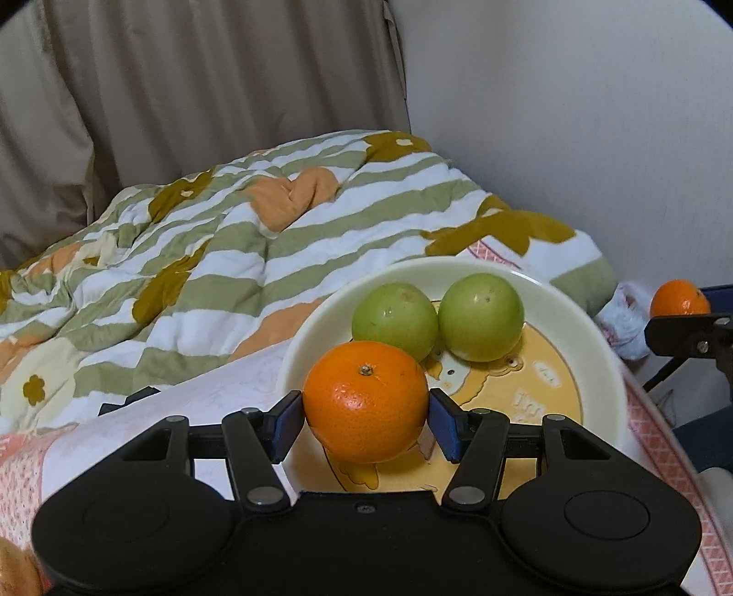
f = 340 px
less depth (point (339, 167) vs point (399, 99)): point (339, 167)
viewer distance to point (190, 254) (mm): 661
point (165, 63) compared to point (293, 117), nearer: point (165, 63)
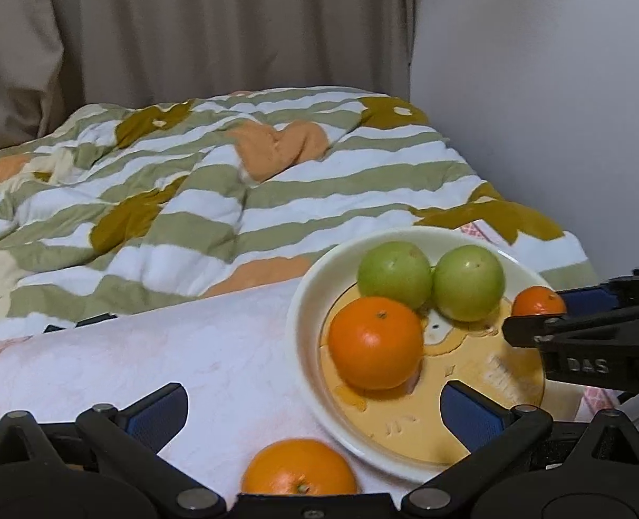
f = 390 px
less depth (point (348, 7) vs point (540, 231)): point (540, 231)
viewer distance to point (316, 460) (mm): 167
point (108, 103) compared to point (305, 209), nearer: point (305, 209)
